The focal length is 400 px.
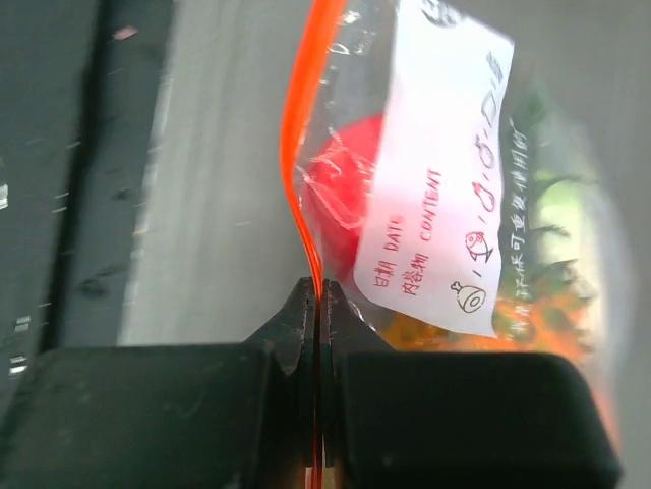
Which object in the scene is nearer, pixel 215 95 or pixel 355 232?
pixel 355 232

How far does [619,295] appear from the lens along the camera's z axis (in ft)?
1.005

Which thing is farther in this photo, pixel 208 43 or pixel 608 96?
pixel 608 96

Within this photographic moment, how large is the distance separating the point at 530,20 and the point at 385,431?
0.346 meters

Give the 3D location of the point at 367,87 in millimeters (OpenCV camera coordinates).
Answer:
(14, -56, 141)

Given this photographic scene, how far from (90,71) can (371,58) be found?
18.2 centimetres

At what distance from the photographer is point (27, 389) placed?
33 millimetres

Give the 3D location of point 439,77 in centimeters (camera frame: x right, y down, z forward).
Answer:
(4.0, -5.8, 13.9)

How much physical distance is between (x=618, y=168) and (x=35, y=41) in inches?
15.85

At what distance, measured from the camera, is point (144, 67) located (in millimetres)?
242

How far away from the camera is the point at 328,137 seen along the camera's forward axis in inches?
5.67

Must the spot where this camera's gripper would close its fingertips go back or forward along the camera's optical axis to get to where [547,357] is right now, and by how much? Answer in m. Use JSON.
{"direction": "back", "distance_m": 0.113}

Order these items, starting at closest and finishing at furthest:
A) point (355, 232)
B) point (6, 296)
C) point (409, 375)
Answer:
point (409, 375)
point (355, 232)
point (6, 296)

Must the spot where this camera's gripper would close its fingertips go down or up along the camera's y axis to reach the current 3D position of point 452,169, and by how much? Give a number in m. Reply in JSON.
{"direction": "up", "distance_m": 0.044}

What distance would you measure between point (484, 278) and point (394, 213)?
0.135ft

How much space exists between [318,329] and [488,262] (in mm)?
74

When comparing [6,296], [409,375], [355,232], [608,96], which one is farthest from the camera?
[608,96]

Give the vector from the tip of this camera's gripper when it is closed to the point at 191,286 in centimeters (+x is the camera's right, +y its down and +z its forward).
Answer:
(-7.8, 0.8, 8.9)

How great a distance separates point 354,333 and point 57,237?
209 mm

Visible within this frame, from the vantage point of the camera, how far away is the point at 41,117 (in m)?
0.221

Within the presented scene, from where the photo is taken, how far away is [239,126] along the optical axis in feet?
0.803

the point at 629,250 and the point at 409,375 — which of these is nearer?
the point at 409,375

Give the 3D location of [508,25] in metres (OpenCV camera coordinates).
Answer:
(0.131, -0.158, 0.285)

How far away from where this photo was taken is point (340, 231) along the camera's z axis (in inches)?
5.47

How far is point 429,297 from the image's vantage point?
0.141 metres

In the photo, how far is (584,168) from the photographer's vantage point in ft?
0.981

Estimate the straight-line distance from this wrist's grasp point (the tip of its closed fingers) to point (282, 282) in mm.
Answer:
104
